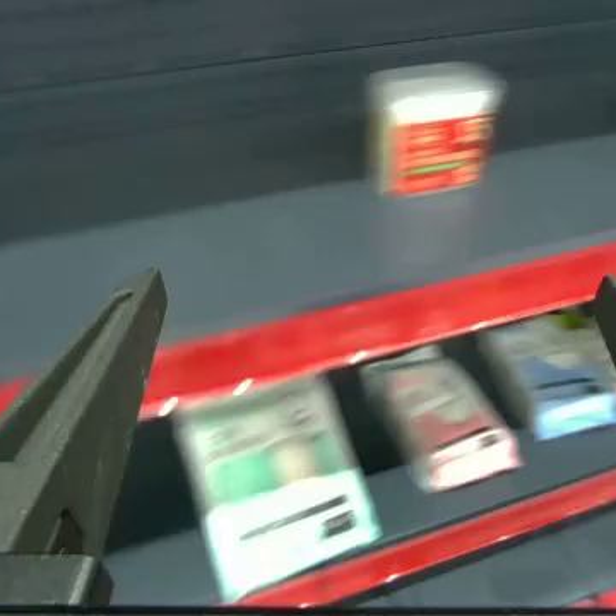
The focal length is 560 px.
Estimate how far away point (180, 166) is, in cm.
53.8
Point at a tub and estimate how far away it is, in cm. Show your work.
Location: (432, 127)
Edges: (435, 64), (439, 191)
Apparent size = sqrt((439 - 435)**2 + (191 - 64)**2) = 127 px
True size ~ 9.6 cm
Depth = focal length * true size / apparent size = 560 * 9.6 / 127 = 42.3 cm
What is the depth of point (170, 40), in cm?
54.5
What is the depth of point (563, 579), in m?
1.025
